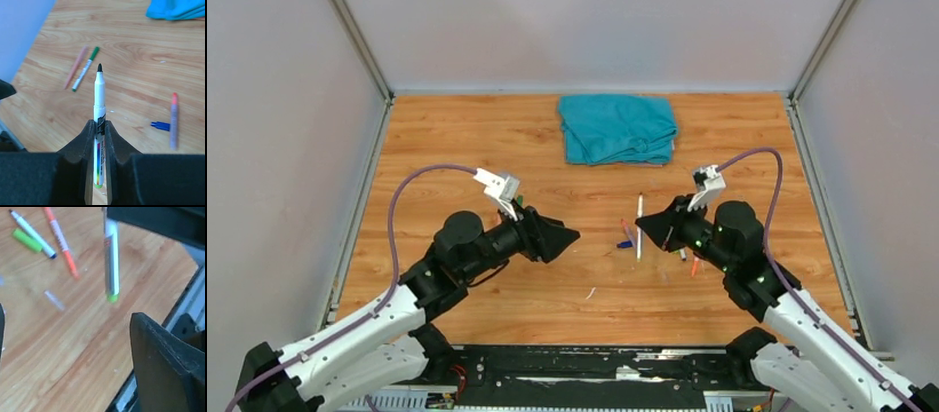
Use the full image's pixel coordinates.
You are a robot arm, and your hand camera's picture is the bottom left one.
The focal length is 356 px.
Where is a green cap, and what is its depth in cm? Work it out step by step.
Pixel: (26, 241)
Edges: (14, 231), (41, 251)
Size in the image = √((41 - 14)² + (251 - 231)²) = 34 px
Physical size ≈ 4.3 cm
Distance = focal length · physical size / size in the image = 356 · 4.3 / 34 = 45.0 cm
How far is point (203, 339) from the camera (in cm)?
49.1
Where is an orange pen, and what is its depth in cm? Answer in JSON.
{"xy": [58, 235], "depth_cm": 49.9}
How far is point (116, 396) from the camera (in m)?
0.45
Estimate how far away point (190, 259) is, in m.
0.72
